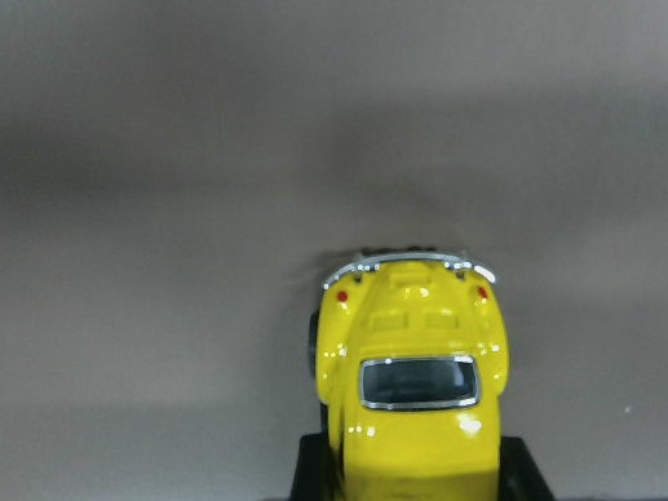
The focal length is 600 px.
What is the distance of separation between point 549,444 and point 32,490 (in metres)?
0.15

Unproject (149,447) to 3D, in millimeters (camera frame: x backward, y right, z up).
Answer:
(-175, -53, -57)

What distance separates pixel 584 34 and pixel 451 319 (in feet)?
0.23

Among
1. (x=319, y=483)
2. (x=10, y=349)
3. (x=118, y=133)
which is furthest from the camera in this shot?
(x=10, y=349)

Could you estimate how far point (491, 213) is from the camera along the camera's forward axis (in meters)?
0.15

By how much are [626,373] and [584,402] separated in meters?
0.01

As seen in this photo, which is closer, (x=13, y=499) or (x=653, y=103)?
(x=653, y=103)

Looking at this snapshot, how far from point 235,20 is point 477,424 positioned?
0.10m

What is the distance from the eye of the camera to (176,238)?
0.15m

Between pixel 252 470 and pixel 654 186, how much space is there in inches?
5.32

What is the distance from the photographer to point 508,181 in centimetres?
14.5

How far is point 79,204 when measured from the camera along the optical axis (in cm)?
15.0

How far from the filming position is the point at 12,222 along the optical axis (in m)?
0.15

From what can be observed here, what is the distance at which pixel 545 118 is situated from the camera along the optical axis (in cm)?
14.0

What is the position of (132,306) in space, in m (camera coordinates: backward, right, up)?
(-0.159, -0.052, -0.015)

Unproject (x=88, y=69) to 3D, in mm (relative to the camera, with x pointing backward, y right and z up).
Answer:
(-139, -55, 41)

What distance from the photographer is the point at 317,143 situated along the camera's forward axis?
0.469ft

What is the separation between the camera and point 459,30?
13.4 centimetres

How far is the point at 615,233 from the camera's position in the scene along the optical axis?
150 millimetres

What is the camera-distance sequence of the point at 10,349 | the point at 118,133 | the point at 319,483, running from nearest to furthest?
the point at 319,483 < the point at 118,133 < the point at 10,349

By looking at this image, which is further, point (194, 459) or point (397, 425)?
point (194, 459)

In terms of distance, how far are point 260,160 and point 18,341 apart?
0.08m

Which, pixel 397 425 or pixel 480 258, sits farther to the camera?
pixel 480 258
